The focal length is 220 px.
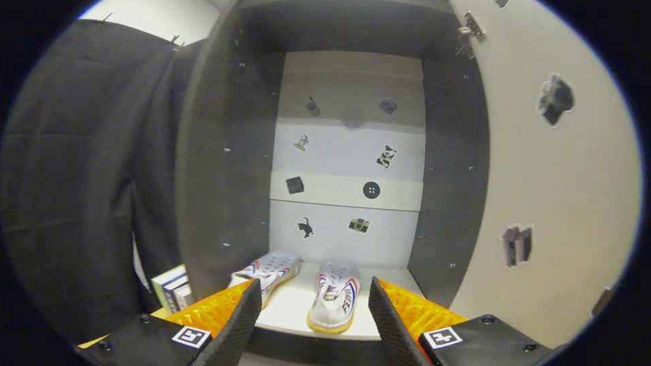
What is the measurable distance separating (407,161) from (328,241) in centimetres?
29.6

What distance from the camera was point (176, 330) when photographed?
0.056 meters

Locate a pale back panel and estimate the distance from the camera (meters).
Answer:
(350, 147), 0.512 meters

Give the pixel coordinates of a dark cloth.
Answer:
(79, 181)

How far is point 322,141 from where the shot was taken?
51.9 cm

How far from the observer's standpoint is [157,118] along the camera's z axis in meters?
0.630

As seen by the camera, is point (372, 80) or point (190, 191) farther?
point (372, 80)

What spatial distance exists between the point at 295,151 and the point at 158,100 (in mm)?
637

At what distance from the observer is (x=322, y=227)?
539 mm

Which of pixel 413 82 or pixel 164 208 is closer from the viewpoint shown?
pixel 413 82

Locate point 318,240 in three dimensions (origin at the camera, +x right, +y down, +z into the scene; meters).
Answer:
(-0.018, 0.166, 0.543)

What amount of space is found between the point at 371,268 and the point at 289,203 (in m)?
0.285

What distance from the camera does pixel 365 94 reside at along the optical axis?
49.7 centimetres

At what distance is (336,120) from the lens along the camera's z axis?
50.6 centimetres

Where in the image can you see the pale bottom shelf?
(289, 312)

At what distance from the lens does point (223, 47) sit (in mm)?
279

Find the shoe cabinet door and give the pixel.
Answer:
(546, 167)

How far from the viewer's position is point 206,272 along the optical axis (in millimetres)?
316

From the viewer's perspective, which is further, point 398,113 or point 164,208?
point 164,208

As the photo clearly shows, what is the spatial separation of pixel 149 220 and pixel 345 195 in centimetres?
79.0

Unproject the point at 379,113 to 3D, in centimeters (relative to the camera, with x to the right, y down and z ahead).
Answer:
(12.7, -19.1, 49.5)
